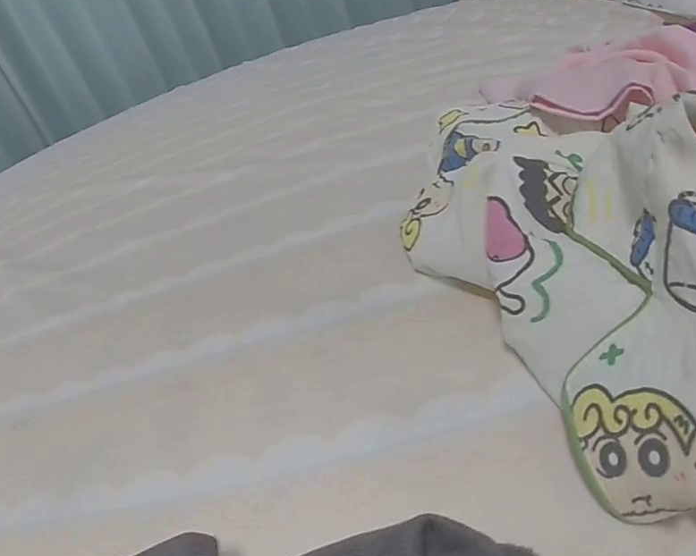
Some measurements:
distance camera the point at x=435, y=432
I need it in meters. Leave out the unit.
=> 0.161
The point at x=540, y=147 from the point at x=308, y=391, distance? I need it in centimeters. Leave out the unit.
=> 15.8
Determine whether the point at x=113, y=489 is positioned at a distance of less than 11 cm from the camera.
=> no
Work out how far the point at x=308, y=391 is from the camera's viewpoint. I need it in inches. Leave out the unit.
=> 7.3
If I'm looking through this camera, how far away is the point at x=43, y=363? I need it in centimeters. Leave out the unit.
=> 23.1
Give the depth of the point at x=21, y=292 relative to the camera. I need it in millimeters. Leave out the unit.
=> 320
